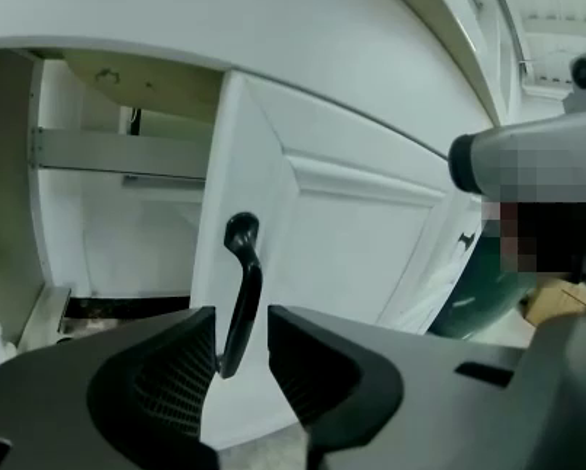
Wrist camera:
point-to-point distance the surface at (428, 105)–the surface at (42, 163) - 66.0cm
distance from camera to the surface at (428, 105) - 15.2cm
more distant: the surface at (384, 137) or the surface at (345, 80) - The surface at (384, 137)
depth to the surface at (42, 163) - 26.8cm
